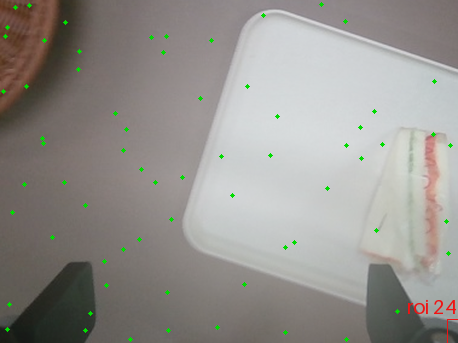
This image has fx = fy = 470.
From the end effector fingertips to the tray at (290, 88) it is 0.327 m.
